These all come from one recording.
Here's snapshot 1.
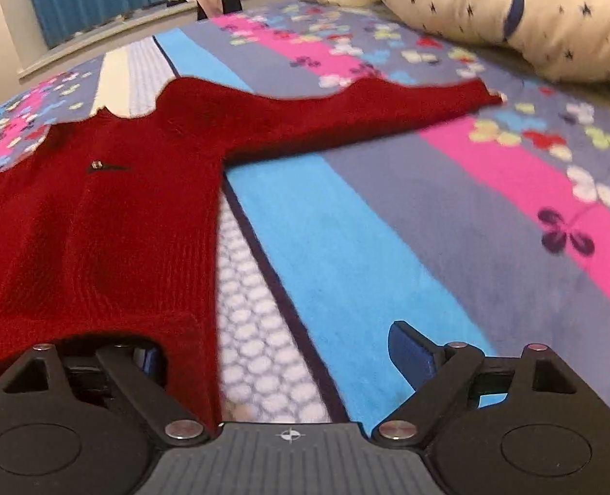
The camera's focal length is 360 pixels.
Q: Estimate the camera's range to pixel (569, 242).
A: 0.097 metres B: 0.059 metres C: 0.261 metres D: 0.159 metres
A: C: 0.261 metres
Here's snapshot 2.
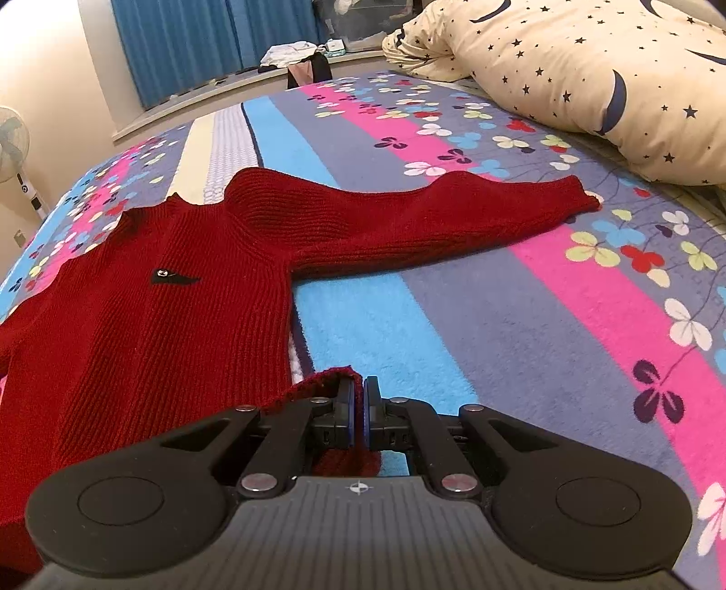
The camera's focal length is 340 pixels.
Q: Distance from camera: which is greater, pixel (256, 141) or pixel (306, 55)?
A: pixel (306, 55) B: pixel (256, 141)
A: A: pixel (306, 55)
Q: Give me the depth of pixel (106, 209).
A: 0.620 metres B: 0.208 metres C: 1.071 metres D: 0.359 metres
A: A: 0.620 metres
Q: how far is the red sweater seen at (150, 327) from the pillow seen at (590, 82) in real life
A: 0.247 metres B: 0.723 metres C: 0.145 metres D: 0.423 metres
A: B: 0.723 metres
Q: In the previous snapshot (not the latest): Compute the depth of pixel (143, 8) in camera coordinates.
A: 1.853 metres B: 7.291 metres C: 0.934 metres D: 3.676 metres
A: A: 1.853 metres
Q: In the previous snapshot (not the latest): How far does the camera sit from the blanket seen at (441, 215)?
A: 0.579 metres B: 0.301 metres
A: B: 0.301 metres
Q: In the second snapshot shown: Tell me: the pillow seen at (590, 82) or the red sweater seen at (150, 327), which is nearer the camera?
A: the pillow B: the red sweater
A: B: the red sweater
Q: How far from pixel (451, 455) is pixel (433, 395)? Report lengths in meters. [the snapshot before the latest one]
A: 0.020 metres
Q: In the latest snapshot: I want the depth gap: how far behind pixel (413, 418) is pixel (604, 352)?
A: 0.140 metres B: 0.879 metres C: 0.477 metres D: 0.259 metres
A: A: 0.140 metres
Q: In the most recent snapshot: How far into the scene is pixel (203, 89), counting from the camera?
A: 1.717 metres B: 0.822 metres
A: A: 1.717 metres
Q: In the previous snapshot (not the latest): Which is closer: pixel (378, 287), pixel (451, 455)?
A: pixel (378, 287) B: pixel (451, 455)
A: B: pixel (451, 455)
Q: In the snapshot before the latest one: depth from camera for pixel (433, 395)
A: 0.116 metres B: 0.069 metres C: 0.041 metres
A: B: 0.069 metres
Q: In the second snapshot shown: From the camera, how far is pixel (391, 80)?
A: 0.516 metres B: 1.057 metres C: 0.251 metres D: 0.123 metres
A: B: 1.057 metres
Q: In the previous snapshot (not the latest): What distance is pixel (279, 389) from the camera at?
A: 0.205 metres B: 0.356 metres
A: A: 0.205 metres
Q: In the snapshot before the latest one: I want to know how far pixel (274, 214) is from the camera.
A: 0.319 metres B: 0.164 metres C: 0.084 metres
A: A: 0.319 metres
